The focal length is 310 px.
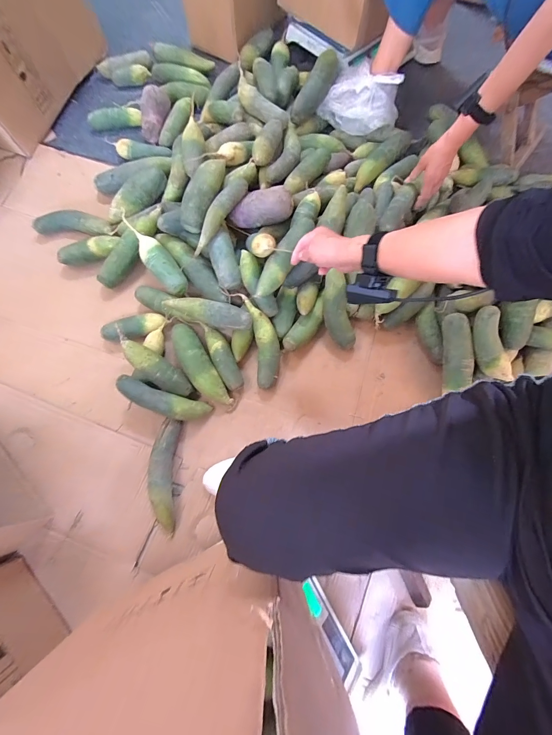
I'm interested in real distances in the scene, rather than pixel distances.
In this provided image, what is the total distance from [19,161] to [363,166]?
3.402 feet

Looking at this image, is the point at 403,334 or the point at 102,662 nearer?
the point at 102,662

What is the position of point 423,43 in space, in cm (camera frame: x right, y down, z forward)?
(51.8, -113.8, 108.2)

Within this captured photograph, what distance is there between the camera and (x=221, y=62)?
111.4 centimetres

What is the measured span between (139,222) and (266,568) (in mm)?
850

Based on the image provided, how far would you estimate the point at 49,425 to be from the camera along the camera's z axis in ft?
2.346

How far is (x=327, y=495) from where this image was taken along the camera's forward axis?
303mm

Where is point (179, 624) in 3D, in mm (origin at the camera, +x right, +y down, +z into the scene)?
(-94, 250, 300)

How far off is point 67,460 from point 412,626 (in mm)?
811

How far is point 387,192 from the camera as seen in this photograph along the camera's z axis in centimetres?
81.9

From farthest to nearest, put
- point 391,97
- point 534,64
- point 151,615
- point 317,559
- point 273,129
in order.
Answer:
point 391,97
point 273,129
point 534,64
point 151,615
point 317,559

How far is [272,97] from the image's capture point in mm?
895

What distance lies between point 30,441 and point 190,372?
15.60 inches

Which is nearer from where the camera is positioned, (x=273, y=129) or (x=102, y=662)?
(x=102, y=662)

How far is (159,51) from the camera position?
3.489ft

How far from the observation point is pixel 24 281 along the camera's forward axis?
2.799ft

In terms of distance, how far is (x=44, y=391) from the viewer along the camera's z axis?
2.423 feet

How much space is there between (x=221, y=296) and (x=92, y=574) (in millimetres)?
667

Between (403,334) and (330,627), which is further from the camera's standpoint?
(403,334)

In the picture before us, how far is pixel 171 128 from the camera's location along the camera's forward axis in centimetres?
94.8

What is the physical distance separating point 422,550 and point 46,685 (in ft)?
1.311

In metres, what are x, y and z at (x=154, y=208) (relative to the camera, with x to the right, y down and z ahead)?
(-0.329, -0.430, 0.834)

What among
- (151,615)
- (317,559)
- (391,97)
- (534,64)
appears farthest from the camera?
(391,97)
